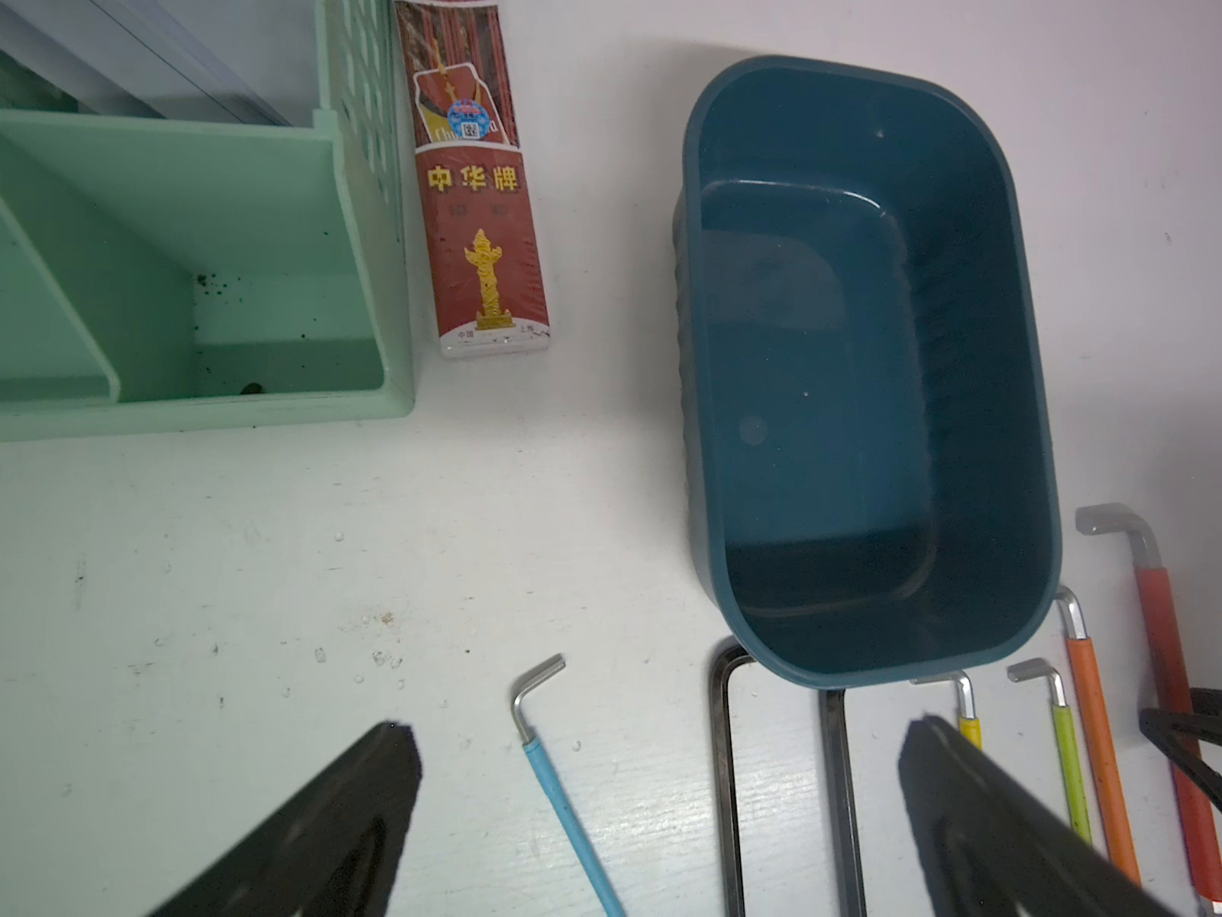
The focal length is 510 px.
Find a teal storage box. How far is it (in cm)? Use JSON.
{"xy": [877, 542], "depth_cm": 27.5}
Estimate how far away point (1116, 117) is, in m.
0.370
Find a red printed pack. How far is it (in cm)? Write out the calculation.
Pixel: (470, 160)
Edges: (419, 180), (522, 166)
Apparent size = √((522 − 419)² + (180 − 166)²) = 104 px
Real size ≈ 4.6 cm
Distance = focal length × real size ÷ apparent size = 510 × 4.6 ÷ 104 = 22.6 cm
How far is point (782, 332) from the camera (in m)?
0.277
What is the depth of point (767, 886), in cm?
24.4
